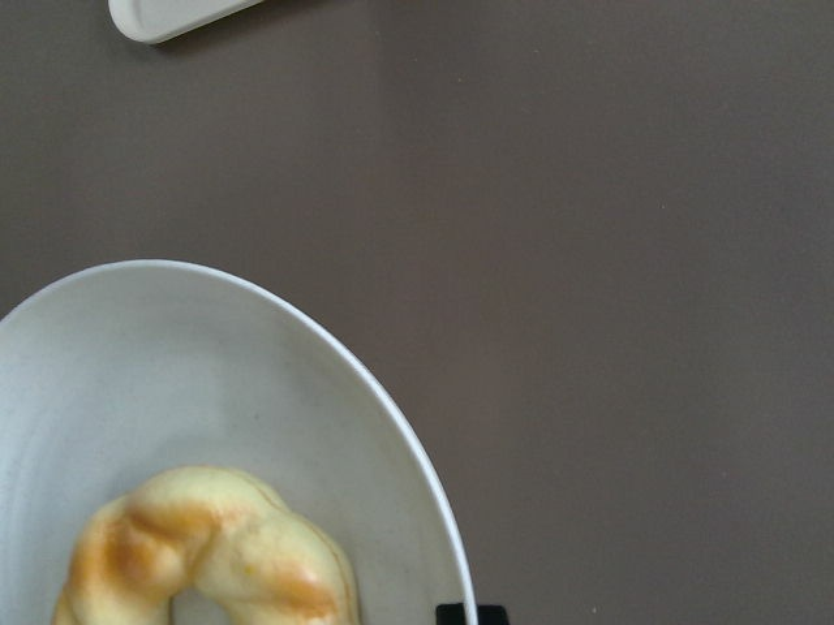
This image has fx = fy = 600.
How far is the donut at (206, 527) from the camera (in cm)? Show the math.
True size ≈ 7.8 cm
Opposite edges: (76, 545), (336, 545)
Size in the image = 336 − 76 = 260 px
Distance from the camera = focal length × true size ÷ size in the image = 600 × 7.8 ÷ 260 = 18.0 cm
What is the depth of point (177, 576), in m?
0.173
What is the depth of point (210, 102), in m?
0.369
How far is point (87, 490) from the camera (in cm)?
20.1
